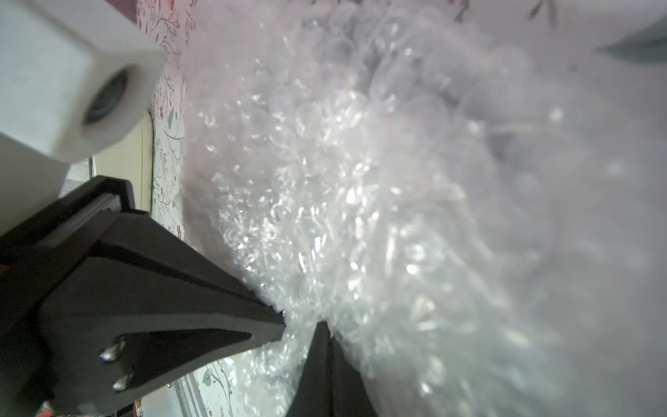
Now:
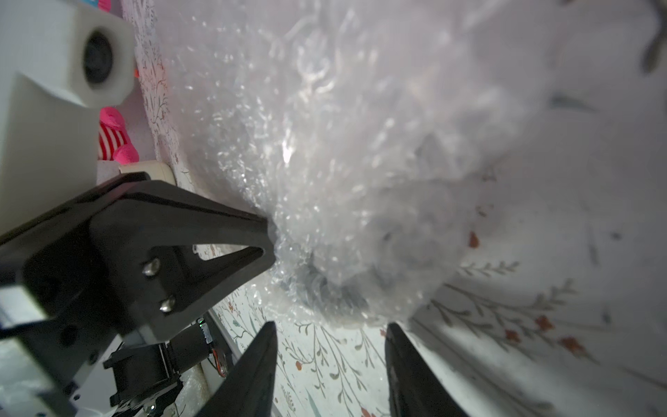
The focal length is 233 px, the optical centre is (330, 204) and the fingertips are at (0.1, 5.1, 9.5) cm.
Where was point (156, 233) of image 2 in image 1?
[130, 321]
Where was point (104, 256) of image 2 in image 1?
[52, 344]
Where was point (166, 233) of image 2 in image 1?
[143, 321]
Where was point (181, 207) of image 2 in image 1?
[166, 273]
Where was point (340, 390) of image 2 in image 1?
out of view
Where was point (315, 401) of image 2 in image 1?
out of view
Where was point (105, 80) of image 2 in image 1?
[106, 116]
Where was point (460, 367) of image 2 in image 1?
out of view
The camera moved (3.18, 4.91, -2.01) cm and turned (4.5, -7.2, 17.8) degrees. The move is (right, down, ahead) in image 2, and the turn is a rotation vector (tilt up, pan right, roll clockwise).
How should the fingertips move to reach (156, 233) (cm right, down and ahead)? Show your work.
Same point in image 1: (130, 321)
Lens distortion: small
Without the rotation = (130, 321) rotated by (-4.5, 7.2, -17.8) degrees = (212, 384)
Disparity in y = 384 - 233 = 151 px
Pixels from centre = 384 - 204 = 180 px
Depth = (focal length * move down - pixels from centre * move ahead) / disparity = (233 * 4.91 - 180 * (-2.01)) / 151 = (1144.03 - (-361.8)) / 151 = 1505.83 / 151 = 10.0 cm
Right of the camera = (x - centre x) * depth / focal length = (156 - 330) * 10.0 / 233 = -7.5 cm
Down from the camera = (y - centre y) * depth / focal length = (233 - 204) * 10.0 / 233 = 1.2 cm
Offset = (right, down, depth) - fingertips = (-7.5, 1.2, 10.0) - (0.1, 5.1, 9.5) = (-7.6, -3.9, 0.5) cm
Would closing now pinch that exact spot? no
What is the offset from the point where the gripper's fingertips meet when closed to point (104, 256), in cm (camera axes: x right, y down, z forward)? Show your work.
Same point in image 1: (52, 344)
Lens distortion: small
Without the rotation = (52, 344) rotated by (-4.5, 7.2, -17.8) degrees = (152, 422)
Disparity in y = 422 - 256 = 166 px
Pixels from centre = 422 - 204 = 218 px
Depth = (focal length * move down - pixels from centre * move ahead) / disparity = (233 * 4.91 - 218 * (-2.01)) / 166 = (1144.03 - (-438.18)) / 166 = 1582.21 / 166 = 9.5 cm
Right of the camera = (x - centre x) * depth / focal length = (104 - 330) * 9.5 / 233 = -9.2 cm
Down from the camera = (y - centre y) * depth / focal length = (256 - 204) * 9.5 / 233 = 2.1 cm
Offset = (right, down, depth) - fingertips = (-9.2, 2.1, 9.5) - (0.1, 5.1, 9.5) = (-9.3, -3.0, 0.0) cm
Would closing now pinch that exact spot? no
